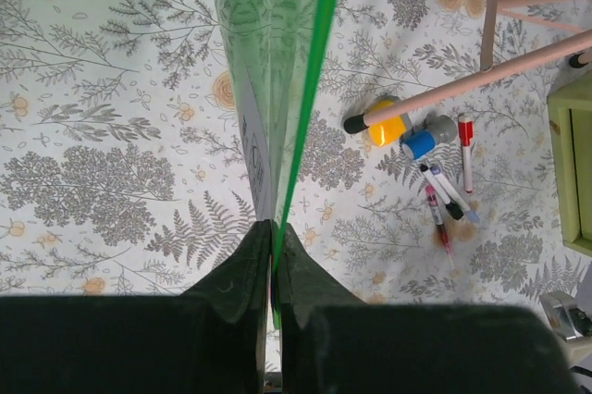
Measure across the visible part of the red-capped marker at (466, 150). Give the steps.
Real span ≈ 11.2 cm
Edge pixels: (464, 113), (469, 192)
Apparent span = √((469 - 464)² + (192 - 113)²) = 79 px
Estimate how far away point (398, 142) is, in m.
0.499
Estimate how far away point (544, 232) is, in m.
0.647
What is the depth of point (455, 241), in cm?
58.2
